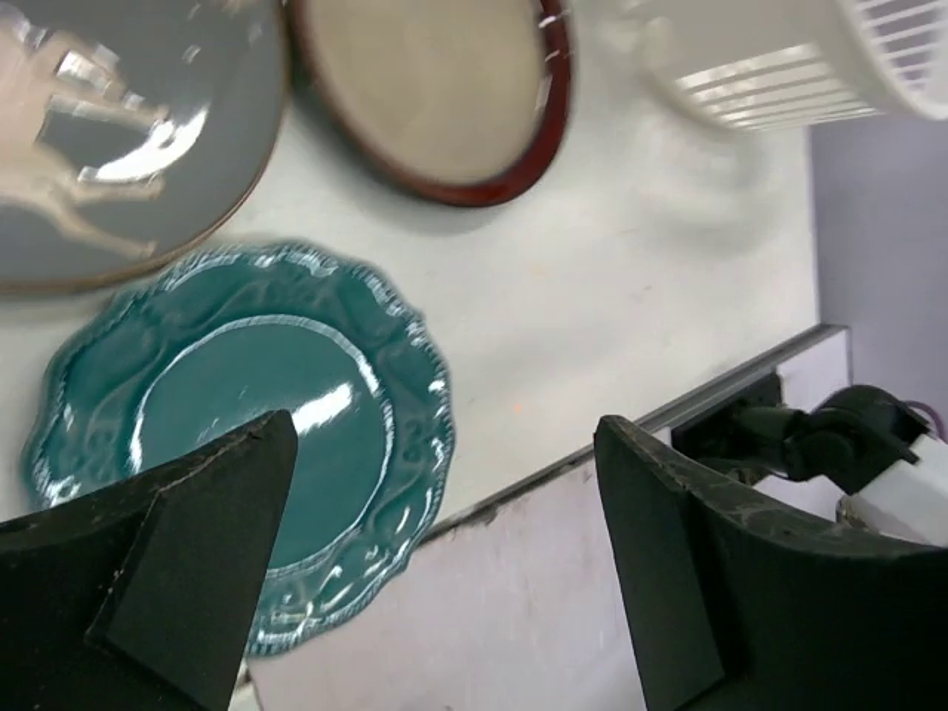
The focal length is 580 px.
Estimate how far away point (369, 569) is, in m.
0.32
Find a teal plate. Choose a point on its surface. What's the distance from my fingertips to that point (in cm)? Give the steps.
Where the fingertips would meet: at (441, 426), depth ~ 14.9 cm
Teal plate: at (245, 332), depth ~ 28.6 cm
Ahead = object depth - fingertip depth = 28.6 - 14.9 = 13.7 cm
Right of the fingertips ~ -10.2 cm
Down from the fingertips ~ -3.1 cm
Total distance = sqrt(ahead**2 + right**2 + down**2) = sqrt(13.7**2 + (-10.2)**2 + (-3.1)**2) = 17.4 cm
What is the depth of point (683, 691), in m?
0.09
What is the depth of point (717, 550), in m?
0.08
